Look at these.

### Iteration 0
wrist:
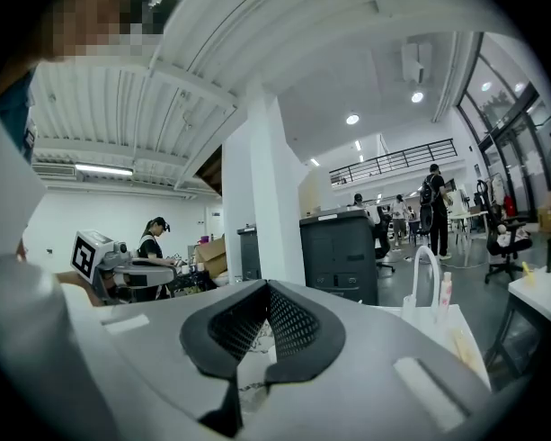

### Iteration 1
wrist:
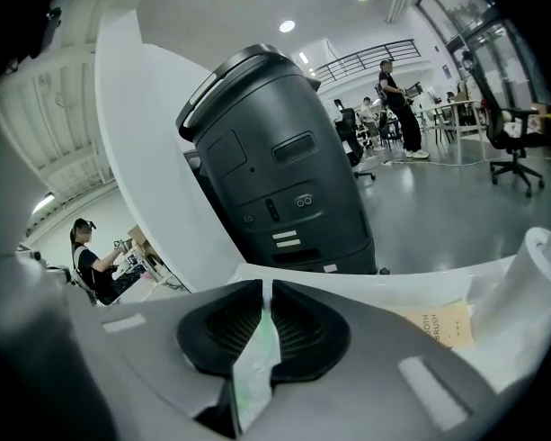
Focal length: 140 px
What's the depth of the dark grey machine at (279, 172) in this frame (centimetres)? 40 centimetres.
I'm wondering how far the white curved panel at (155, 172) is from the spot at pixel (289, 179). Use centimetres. 44 centimetres.
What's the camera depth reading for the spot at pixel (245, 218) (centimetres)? 54 centimetres.
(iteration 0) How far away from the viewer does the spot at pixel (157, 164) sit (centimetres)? 226 centimetres.
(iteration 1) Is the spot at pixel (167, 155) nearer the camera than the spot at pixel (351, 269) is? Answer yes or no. Yes.
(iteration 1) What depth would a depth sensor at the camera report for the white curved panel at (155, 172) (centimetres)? 34 centimetres.
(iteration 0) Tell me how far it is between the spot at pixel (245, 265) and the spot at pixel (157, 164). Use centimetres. 294 centimetres.
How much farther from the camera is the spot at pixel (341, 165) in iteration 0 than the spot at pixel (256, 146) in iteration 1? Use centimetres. 534 centimetres.
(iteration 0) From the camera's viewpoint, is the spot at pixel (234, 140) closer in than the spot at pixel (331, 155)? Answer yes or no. Yes.
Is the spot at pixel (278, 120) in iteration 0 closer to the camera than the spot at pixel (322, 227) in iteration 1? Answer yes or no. No.
